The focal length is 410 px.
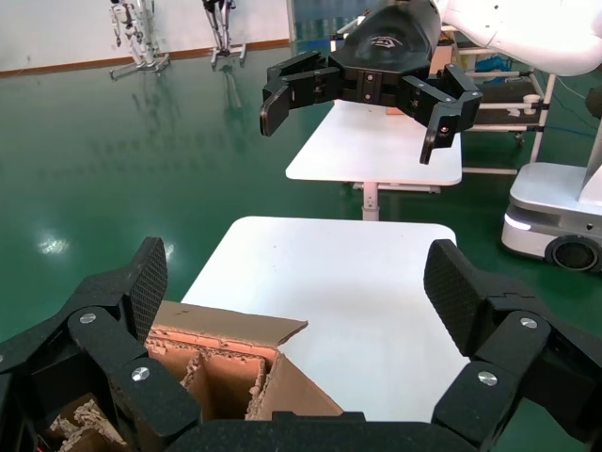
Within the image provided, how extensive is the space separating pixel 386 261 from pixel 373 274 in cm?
5.6

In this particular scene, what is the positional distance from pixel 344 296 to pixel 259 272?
20.6 centimetres

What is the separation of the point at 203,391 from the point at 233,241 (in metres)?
0.641

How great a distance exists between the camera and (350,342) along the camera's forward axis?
0.761 metres

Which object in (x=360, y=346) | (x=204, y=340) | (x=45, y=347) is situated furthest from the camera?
(x=360, y=346)

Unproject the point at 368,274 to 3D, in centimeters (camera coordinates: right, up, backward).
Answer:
(14.7, -10.7, -91.9)

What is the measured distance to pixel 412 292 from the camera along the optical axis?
86.3 cm

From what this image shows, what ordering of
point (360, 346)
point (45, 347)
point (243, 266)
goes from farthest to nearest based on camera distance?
point (243, 266)
point (360, 346)
point (45, 347)

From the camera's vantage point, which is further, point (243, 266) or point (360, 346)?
point (243, 266)

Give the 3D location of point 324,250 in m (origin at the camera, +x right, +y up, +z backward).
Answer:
(0.056, -0.060, -0.997)

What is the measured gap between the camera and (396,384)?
680 mm

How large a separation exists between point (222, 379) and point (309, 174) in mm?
1035

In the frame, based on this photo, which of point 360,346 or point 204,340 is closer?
point 204,340

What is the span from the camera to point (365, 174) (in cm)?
135.6

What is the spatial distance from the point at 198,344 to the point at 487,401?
386 millimetres

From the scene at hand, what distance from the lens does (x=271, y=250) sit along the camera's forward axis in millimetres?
1007

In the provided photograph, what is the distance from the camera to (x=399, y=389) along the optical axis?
0.673 metres

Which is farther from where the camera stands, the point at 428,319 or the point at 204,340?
the point at 428,319

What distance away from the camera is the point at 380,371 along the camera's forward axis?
70.3 centimetres

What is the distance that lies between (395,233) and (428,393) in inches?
18.10

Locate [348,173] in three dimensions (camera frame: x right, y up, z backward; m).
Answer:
(0.155, 0.174, -1.378)

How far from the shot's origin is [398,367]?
2.327 feet

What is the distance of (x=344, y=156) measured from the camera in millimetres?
1505
